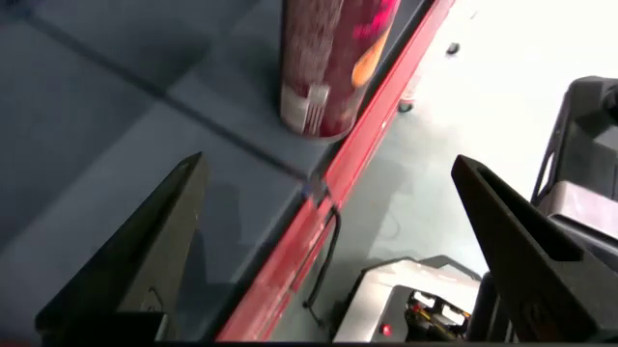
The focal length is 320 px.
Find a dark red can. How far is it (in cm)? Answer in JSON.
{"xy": [335, 29], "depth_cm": 16.2}
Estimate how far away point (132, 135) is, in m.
0.236
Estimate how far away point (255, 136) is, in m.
0.247
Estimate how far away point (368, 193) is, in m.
1.249
